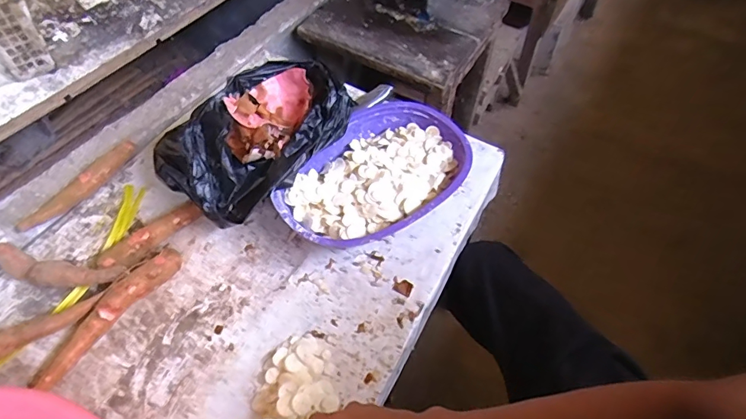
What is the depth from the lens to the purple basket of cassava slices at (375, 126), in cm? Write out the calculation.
Edge pixels: (311, 241), (442, 112)
Physical span across the view ~ 28.2 cm
Apparent span = sqrt((442 - 311)**2 + (241 - 112)**2) = 184 px
Focal length ~ 450 px
Distance from the camera = focal length * physical span / apparent span = 450 * 28.2 / 184 = 69.0 cm
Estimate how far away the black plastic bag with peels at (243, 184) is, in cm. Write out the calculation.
Edge pixels: (185, 195), (329, 69)
Physical span across the view ~ 29.8 cm
Apparent span = sqrt((329 - 185)**2 + (195 - 69)**2) = 191 px
Distance from the camera = focal length * physical span / apparent span = 450 * 29.8 / 191 = 70.2 cm
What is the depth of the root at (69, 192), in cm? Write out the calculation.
Edge pixels: (22, 231), (133, 141)
Physical span across the view ~ 22.4 cm
Apparent span = sqrt((133 - 22)**2 + (231 - 141)**2) = 143 px
Distance from the camera = focal length * physical span / apparent span = 450 * 22.4 / 143 = 70.5 cm
